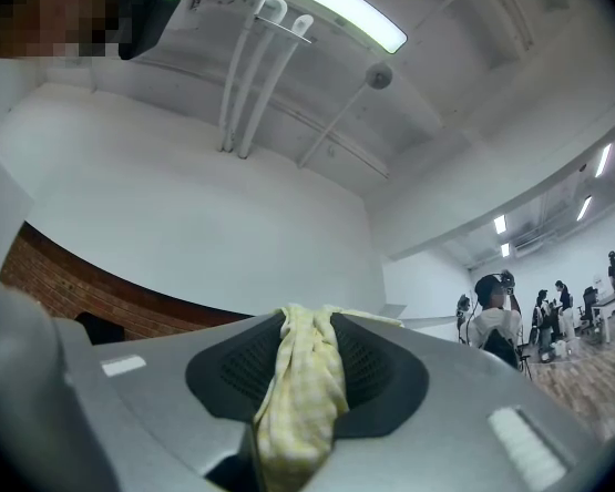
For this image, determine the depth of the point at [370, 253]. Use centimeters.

189cm.

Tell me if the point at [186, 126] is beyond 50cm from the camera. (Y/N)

Y.

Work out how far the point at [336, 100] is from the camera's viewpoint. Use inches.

51in.

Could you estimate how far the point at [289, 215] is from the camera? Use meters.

1.52m.

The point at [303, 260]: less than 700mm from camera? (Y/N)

N.

